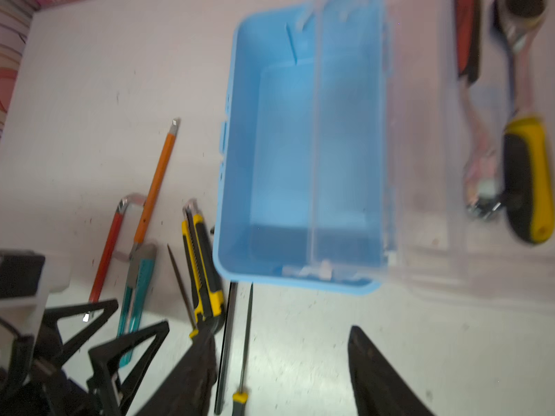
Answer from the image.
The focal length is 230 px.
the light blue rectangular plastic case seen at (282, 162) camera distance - 29.7 centimetres
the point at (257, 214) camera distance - 29.7 centimetres
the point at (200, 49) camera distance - 36.8 centimetres
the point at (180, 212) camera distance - 33.2 centimetres
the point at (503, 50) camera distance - 15.0 centimetres
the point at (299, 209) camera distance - 28.3 centimetres
